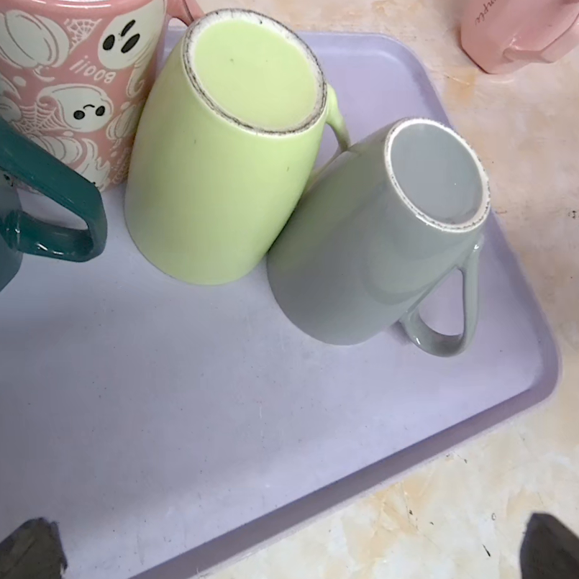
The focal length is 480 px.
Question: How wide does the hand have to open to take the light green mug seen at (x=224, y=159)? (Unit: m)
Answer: roughly 0.071 metres

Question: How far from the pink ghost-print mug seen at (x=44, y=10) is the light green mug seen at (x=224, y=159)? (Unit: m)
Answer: It's about 0.070 metres.

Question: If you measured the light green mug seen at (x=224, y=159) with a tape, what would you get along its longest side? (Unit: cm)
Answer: It comes to about 11.6 centimetres.

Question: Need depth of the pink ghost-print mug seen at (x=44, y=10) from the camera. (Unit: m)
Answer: It's 0.149 metres away.

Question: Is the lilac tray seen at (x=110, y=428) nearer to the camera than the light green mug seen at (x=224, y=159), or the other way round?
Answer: The light green mug.

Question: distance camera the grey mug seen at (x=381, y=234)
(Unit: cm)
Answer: Somewhere near 19.5 centimetres.

